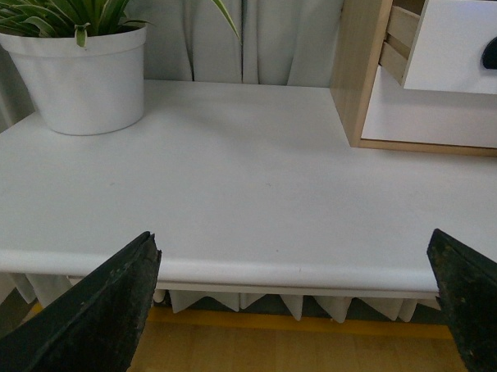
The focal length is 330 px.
Input: What is the distance between the camera and the green plant at [82, 74]?
Output: Approximately 414 mm.
Input: how far is the green plant at [82, 74] off the gripper centerline, left or right?
Output: 233 mm left.
